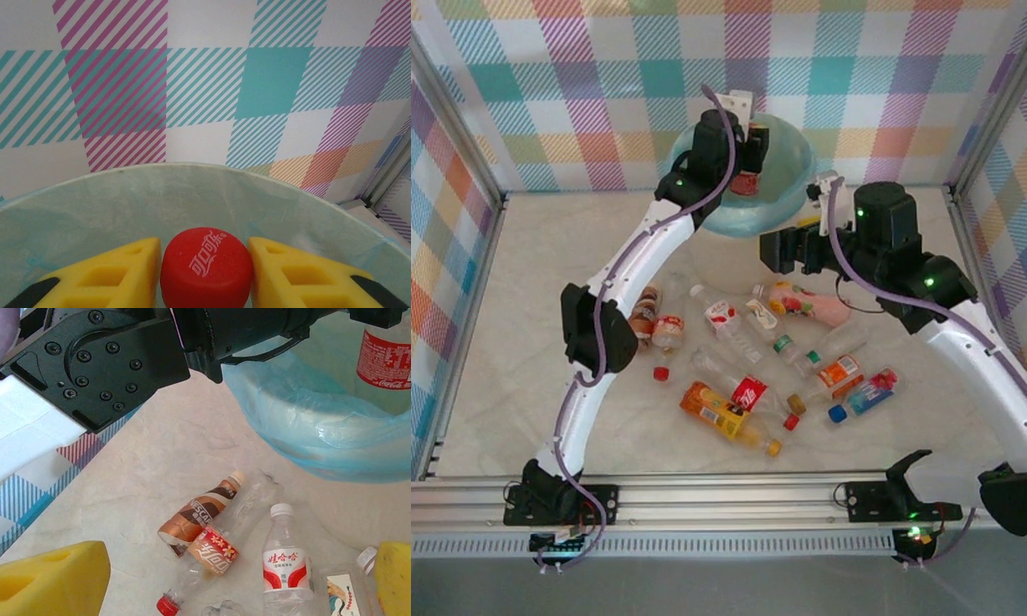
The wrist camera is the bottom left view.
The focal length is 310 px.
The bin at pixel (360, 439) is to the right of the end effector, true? Yes.
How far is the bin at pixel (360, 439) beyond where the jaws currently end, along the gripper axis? The bin at pixel (360, 439) is 10.1 centimeters ahead.
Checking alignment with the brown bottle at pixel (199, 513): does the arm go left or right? I'd say left.
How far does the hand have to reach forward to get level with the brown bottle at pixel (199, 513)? 30.8 centimeters more.
